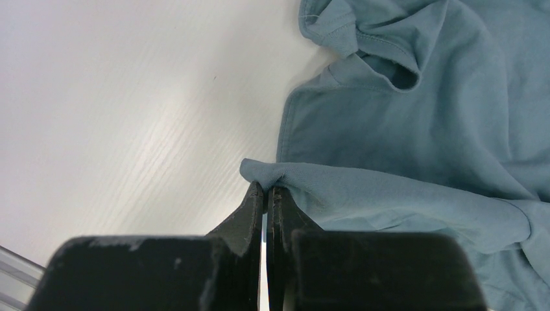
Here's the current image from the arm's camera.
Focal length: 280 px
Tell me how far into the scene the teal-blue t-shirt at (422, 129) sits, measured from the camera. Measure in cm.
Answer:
24.7 centimetres
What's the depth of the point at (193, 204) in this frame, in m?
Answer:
0.259 metres
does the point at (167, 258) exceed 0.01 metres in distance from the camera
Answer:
Yes
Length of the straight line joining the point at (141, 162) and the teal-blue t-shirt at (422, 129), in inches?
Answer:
9.9 inches
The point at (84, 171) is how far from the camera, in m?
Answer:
0.250 metres
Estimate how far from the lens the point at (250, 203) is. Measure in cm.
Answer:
11.2 centimetres
